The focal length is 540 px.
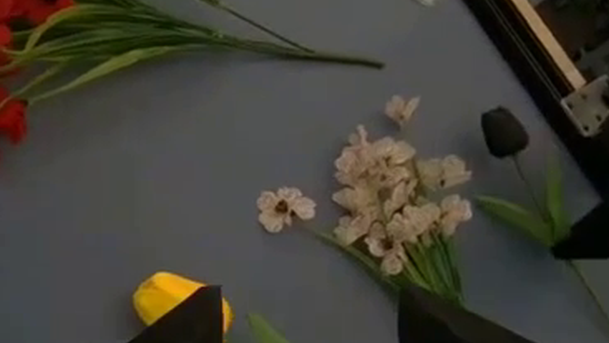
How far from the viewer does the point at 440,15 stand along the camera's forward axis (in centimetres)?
60.2

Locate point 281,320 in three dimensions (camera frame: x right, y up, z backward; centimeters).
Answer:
(-1.3, -8.3, -29.3)

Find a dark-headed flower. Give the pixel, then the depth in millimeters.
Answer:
(503,133), 481 millimeters

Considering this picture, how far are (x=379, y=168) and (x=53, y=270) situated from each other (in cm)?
21.7

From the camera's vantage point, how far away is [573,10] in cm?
347.1

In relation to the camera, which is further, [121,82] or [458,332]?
[121,82]

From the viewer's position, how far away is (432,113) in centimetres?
49.4

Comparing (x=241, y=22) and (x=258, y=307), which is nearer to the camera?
(x=258, y=307)

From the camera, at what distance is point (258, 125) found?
0.36 metres

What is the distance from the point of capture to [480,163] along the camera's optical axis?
0.50 meters

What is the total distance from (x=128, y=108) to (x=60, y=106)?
0.125ft

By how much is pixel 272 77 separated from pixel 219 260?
0.511ft

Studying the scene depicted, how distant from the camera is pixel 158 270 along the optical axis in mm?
264

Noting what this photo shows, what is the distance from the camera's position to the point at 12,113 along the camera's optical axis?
242mm

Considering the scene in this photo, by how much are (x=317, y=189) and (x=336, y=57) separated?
13.4 cm

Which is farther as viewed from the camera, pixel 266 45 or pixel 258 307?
pixel 266 45

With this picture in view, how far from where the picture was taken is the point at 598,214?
44.8cm

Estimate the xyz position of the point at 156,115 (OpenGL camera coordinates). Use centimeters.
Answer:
(-8.7, 3.3, -31.3)
